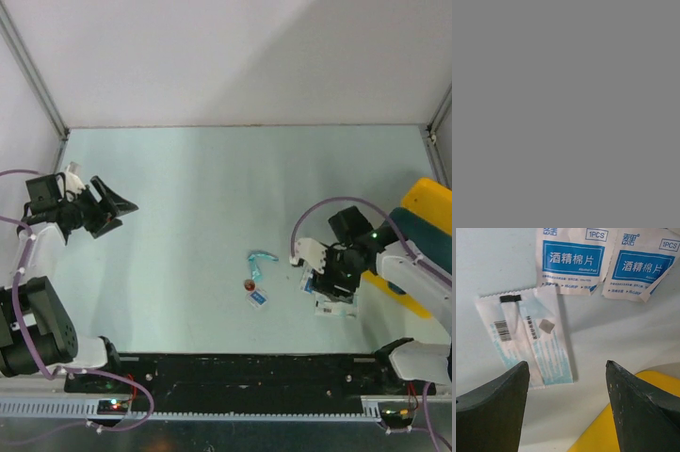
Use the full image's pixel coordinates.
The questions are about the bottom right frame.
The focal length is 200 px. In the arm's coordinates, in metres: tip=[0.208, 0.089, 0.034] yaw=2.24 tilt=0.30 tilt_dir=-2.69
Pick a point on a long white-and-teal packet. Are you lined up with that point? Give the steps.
Long white-and-teal packet: pixel (524, 337)
Spot straight below the gripper: (565, 342)
Gap right in the picture: about -0.034 m
Gap up in the picture: about 0.007 m
Picture right, in the arm's axes = (cos(yaw), sin(yaw)) = (cos(2.24), sin(2.24)) = (-0.620, 0.784)
Picture up, in the arm's axes = (-sin(yaw), cos(yaw)) = (-0.784, -0.620)
Move = gap right * picture right + gap up * picture up = -0.034 * (-0.620, 0.784) + 0.007 * (-0.784, -0.620) = (0.016, -0.031) m
Target = tip + move = (0.208, 0.089) + (0.016, -0.031) = (0.224, 0.058) m
Length of the move = sqrt(0.016^2 + (-0.031)^2) = 0.035 m
Lined up (within 0.02 m)? 0.035 >= 0.02, so no
